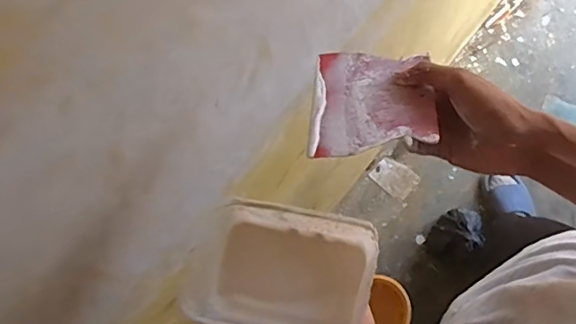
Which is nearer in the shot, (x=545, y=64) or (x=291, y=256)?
(x=291, y=256)

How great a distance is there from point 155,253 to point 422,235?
89.5 centimetres

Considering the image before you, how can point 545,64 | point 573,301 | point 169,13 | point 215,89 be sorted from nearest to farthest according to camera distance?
1. point 573,301
2. point 169,13
3. point 215,89
4. point 545,64

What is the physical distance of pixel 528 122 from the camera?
0.404m

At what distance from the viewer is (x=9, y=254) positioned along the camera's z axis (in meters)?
0.491

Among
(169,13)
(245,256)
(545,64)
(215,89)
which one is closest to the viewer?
(169,13)

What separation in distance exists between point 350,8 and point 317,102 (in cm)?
28.4

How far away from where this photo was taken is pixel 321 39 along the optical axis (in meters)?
0.697

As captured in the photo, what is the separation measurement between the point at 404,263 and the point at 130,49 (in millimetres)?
1176

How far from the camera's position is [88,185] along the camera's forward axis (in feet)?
1.677

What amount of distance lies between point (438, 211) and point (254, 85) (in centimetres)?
97.6

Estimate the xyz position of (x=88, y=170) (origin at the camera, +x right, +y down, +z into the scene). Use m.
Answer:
(-0.162, 0.004, 0.495)

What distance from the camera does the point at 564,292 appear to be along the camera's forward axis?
0.412 metres

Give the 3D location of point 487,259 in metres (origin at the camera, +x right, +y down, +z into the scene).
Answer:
(0.528, 0.254, 1.399)

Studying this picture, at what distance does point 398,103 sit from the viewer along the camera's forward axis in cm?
44.7

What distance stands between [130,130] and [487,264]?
45.18 inches

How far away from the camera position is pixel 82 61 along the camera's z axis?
40.2 centimetres

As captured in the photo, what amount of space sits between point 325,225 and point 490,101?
213mm

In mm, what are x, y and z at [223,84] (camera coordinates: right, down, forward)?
(-63, -82, 581)

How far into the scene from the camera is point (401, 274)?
146.6cm

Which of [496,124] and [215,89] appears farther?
[215,89]

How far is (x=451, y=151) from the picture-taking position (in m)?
0.454

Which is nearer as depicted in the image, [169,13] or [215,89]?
[169,13]
